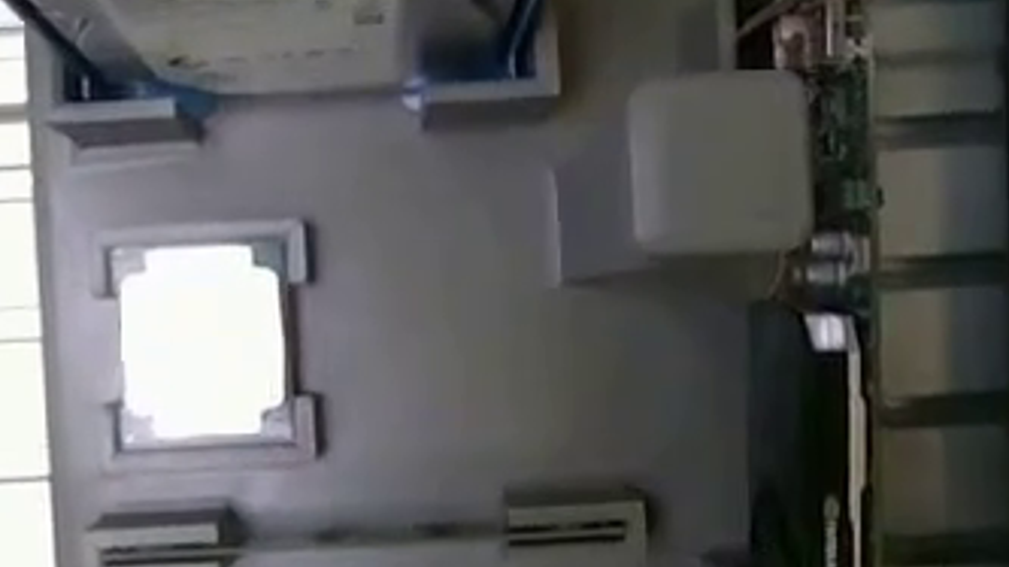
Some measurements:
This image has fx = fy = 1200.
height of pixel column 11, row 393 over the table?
0.000 metres
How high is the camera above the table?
0.329 metres
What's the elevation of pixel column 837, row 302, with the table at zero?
0.061 metres
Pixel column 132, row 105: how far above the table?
0.040 metres
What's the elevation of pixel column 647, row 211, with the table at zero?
0.134 metres
